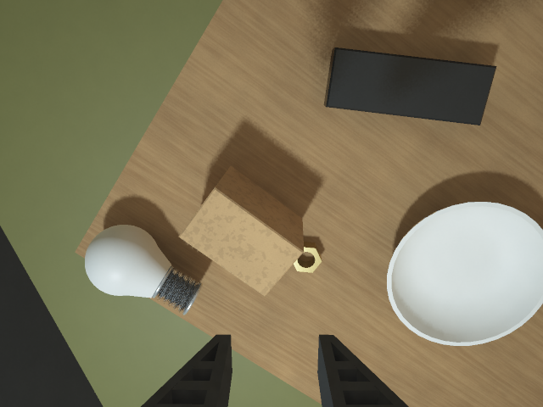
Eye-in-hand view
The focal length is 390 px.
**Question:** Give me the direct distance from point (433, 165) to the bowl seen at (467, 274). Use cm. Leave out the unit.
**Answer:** 8.4

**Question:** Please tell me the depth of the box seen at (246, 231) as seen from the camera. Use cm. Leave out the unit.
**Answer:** 22.3

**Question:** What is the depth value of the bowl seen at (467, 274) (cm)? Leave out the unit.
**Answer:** 28.0

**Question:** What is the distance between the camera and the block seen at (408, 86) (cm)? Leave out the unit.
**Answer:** 22.7

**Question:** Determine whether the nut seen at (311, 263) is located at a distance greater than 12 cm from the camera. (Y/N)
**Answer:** Y

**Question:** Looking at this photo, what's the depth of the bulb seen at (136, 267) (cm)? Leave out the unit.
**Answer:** 25.1

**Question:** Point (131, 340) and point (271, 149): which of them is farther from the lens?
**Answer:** point (131, 340)

